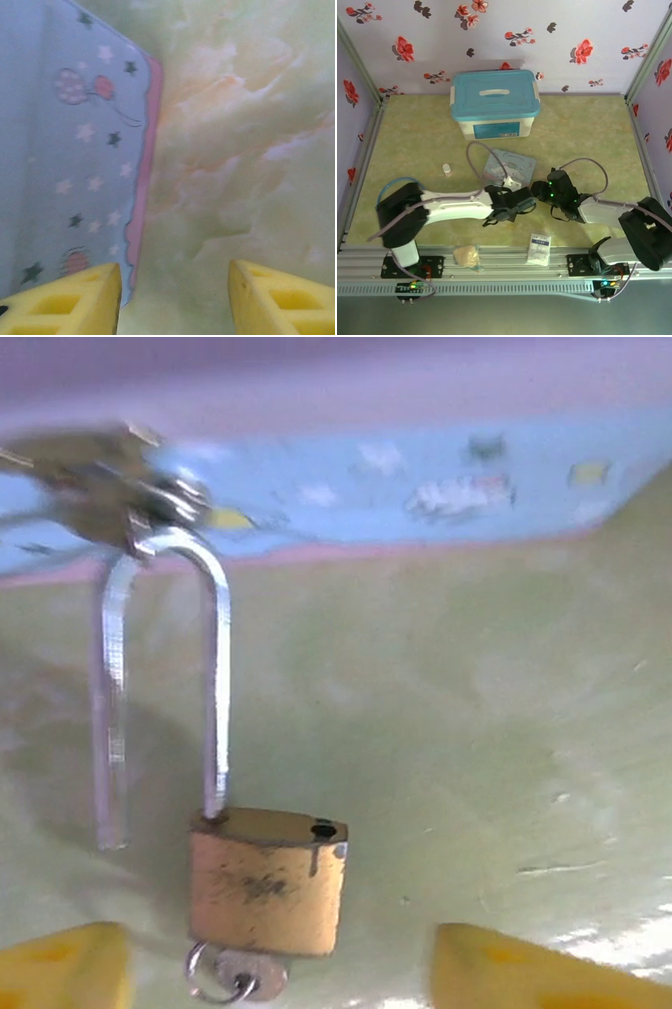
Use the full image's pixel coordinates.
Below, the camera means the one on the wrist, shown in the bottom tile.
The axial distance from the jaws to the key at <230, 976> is 2.1 centimeters.
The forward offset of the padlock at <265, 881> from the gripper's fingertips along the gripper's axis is 1.9 centimeters.
